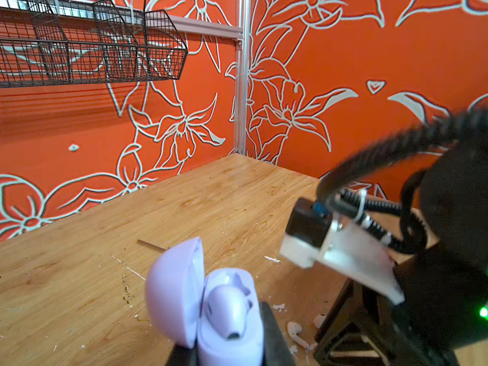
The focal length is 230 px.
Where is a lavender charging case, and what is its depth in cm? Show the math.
Location: (203, 311)
Opposite edges: (161, 332), (258, 309)
Size in the image = √((258 − 161)² + (332 − 309)²) = 100 px
Physical size ≈ 3.0 cm
Distance from the camera = focal length × physical size ÷ size in the image = 230 × 3.0 ÷ 100 = 6.9 cm
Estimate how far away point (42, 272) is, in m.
0.384
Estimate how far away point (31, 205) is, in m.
0.499
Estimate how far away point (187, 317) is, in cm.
6.6
